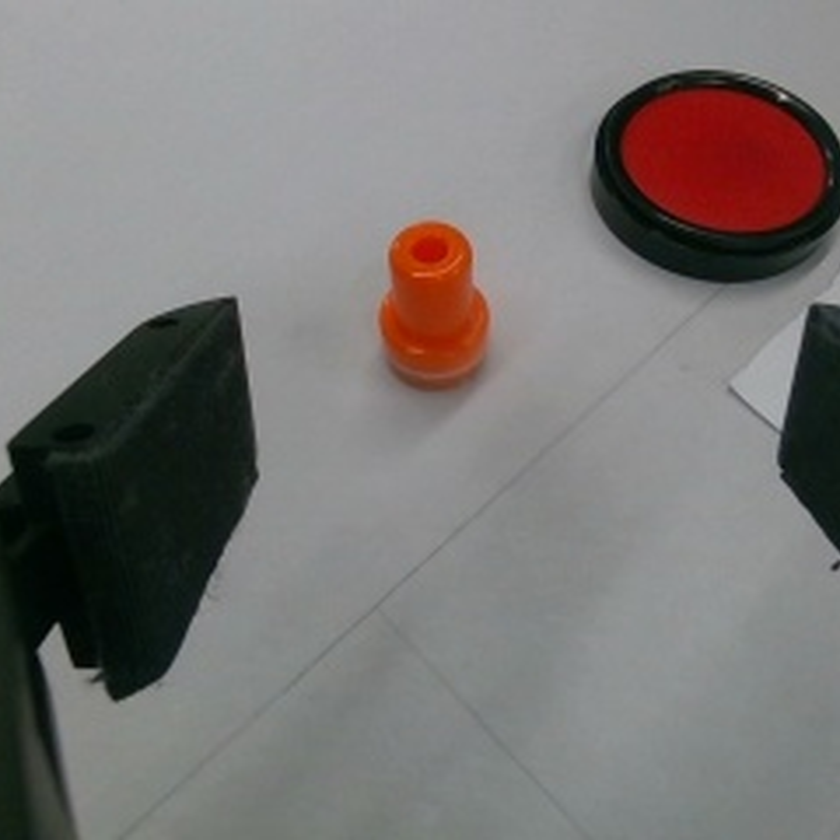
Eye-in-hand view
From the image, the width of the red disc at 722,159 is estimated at 54mm.
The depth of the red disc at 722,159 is 205mm.
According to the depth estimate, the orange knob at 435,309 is 164mm from the camera.
